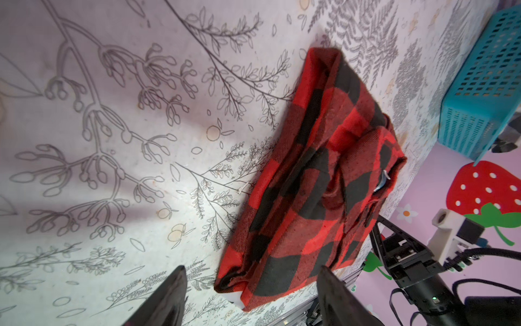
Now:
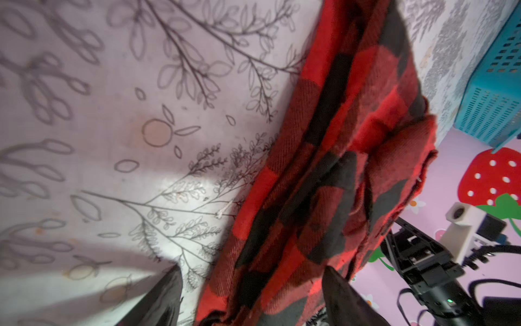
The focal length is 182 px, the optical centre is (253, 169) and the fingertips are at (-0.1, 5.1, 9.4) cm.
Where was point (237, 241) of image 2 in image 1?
[251, 209]
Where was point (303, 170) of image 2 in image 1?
[295, 161]
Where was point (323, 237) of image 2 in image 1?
[307, 200]
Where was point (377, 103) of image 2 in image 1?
[338, 118]
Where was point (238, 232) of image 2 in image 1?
[252, 202]
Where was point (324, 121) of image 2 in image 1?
[308, 129]
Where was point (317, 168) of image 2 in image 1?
[303, 158]
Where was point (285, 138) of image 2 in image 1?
[283, 140]
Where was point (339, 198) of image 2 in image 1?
[317, 175]
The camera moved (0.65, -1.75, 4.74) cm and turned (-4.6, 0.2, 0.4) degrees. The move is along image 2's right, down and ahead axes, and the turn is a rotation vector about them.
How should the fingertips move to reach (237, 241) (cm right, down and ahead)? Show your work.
Match in image 1: (251, 209)
Lens distortion: small
Corrected for the turn = (251, 209) rotated by (4.6, -0.2, -0.4) degrees = (251, 194)
Parallax in y = 194 - 241 = -47 px
Pixels from centre = 194 - 169 = 25 px
Depth = (focal length * move down - pixels from centre * move ahead) / parallax = (182 * (-1.75) - 25 * 4.74) / (-47) = (-318.5 - 118.5) / (-47) = -437 / (-47) = 9.3 cm
Right of the camera ~ -0.8 cm
Down from the camera ~ 3.4 cm
From the fingertips = (right, down, depth) - fingertips = (-0.8, 3.4, 9.3) - (-0.1, 5.1, 9.4) = (-0.7, -1.7, -0.1) cm
Between the fingers? maybe
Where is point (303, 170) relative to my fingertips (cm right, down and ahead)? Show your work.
Match in image 1: (295, 161)
Lens distortion: small
Corrected for the turn = (295, 161) rotated by (4.6, -0.2, -0.4) degrees = (295, 146)
Parallax in y = 146 - 170 = -24 px
Pixels from centre = 146 - 169 = -23 px
Depth = (focal length * move down - pixels from centre * move ahead) / parallax = (182 * (-1.75) - (-23) * 4.74) / (-24) = (-318.5 - (-109.02)) / (-24) = -209.48 / (-24) = 8.7 cm
Right of the camera = (x - centre x) * depth / focal length = (303 - 253) * 8.7 / 182 = 2.4 cm
Down from the camera = (y - centre y) * depth / focal length = (170 - 169) * 8.7 / 182 = 0.0 cm
From the fingertips = (right, down, depth) - fingertips = (2.4, 0.0, 8.7) - (-0.1, 5.1, 9.4) = (2.5, -5.1, -0.7) cm
Between the fingers? no
